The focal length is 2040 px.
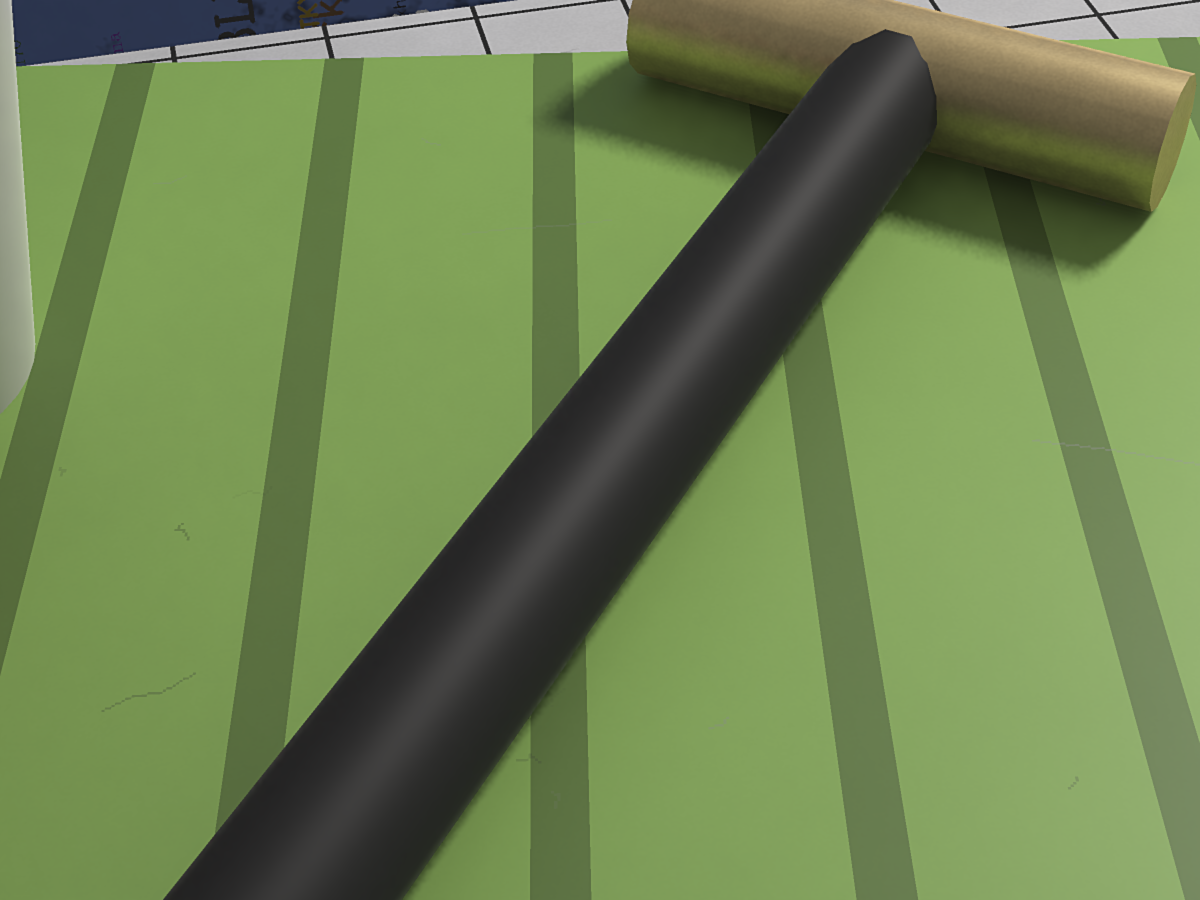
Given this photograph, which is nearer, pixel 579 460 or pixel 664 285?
pixel 579 460

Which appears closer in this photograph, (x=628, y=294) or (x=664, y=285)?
(x=664, y=285)

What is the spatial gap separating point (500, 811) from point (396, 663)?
29 millimetres

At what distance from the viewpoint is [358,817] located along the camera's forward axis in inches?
10.35

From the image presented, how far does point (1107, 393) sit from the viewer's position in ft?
1.169

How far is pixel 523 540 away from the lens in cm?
29.6

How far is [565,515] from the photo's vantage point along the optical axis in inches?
11.87

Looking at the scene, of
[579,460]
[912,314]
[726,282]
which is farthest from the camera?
[912,314]

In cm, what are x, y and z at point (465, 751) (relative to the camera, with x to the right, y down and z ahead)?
(-1.8, 4.1, 27.7)

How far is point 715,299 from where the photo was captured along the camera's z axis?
337mm

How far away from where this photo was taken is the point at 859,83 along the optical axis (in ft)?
1.257

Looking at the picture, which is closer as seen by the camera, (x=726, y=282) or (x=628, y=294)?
(x=726, y=282)

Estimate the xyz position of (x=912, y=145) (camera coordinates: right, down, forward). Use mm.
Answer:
(59, -57, 385)

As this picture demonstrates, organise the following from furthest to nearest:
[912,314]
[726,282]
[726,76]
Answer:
[726,76] → [912,314] → [726,282]

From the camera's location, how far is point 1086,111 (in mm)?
381

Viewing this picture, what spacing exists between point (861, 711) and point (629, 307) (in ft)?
0.335

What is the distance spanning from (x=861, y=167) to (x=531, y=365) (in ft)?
0.229

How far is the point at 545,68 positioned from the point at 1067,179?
11.5 cm

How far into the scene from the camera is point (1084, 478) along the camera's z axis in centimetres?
34.1

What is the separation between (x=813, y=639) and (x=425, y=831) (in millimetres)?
75

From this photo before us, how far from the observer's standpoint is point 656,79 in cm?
43.2

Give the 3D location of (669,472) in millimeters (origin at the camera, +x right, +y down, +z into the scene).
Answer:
(11, 4, 317)

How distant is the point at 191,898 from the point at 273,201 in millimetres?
182
